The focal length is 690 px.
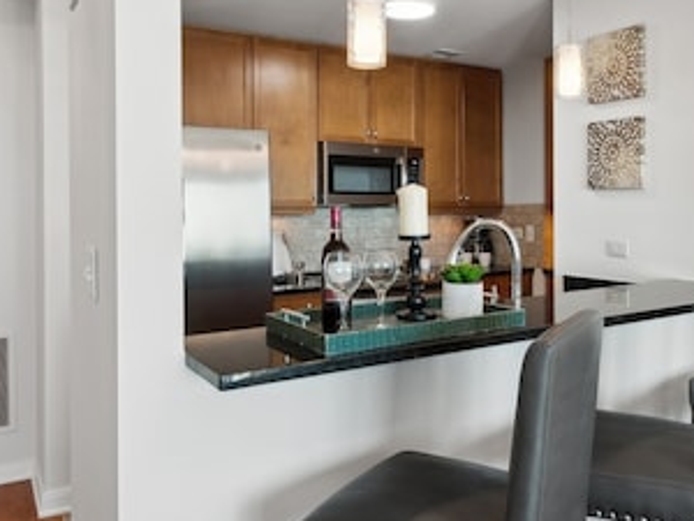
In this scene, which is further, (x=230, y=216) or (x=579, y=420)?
(x=230, y=216)

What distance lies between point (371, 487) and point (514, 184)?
3.81 m

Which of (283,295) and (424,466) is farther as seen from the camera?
(283,295)

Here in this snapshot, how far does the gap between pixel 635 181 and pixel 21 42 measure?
3042 millimetres

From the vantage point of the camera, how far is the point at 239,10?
3.58 meters

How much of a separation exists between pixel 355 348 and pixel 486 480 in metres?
0.39

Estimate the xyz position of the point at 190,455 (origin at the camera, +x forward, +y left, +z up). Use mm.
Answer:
(1559, 316, -400)

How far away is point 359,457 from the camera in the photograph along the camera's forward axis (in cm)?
177

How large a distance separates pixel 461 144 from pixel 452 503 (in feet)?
12.0

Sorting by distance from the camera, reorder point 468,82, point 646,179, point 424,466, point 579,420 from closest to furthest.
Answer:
point 579,420 < point 424,466 < point 646,179 < point 468,82

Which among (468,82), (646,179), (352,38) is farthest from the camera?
(468,82)

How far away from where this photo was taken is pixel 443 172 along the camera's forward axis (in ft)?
15.5

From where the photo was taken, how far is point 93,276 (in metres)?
1.73

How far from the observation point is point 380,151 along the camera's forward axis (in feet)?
14.4

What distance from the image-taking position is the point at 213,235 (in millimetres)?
3571

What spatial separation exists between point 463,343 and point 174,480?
26.4 inches

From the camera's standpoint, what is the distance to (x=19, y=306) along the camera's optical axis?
374 centimetres

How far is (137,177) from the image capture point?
144 cm

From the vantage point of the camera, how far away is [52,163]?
3234mm

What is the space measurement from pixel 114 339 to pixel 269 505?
0.52 meters

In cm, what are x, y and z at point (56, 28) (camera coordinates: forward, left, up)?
(316, 126, 103)

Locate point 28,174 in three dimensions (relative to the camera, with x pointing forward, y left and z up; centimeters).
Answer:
(373, 159, 45)

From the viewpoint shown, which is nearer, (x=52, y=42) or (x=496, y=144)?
(x=52, y=42)
